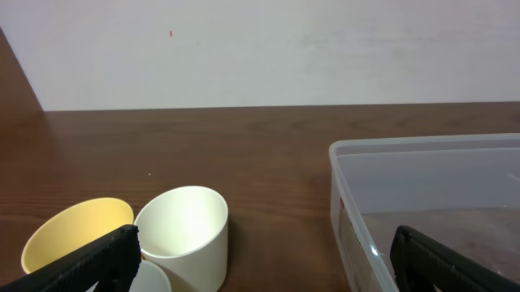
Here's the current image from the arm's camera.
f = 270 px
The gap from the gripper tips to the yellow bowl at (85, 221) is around 215 mm.
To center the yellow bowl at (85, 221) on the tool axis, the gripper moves 158 mm left and 93 mm down.
